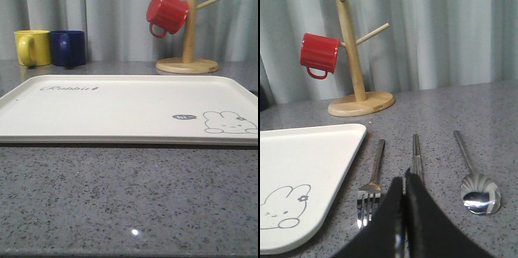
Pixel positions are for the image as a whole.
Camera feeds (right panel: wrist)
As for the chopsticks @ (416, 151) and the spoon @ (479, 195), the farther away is the chopsticks.
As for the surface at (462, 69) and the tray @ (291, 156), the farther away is the surface at (462, 69).
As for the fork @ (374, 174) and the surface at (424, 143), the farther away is the surface at (424, 143).
